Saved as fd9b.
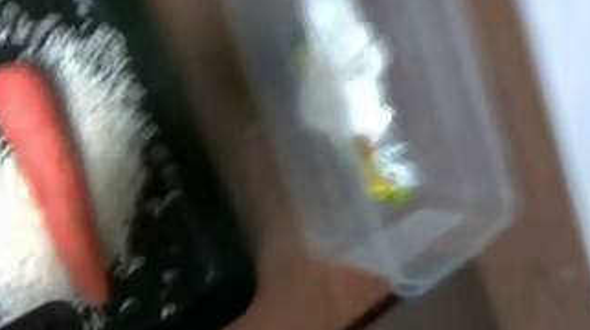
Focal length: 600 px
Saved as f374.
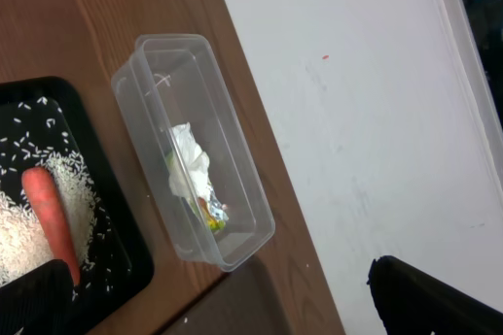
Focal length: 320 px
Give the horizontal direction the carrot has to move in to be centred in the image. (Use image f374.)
right
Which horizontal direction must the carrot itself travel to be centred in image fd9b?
right
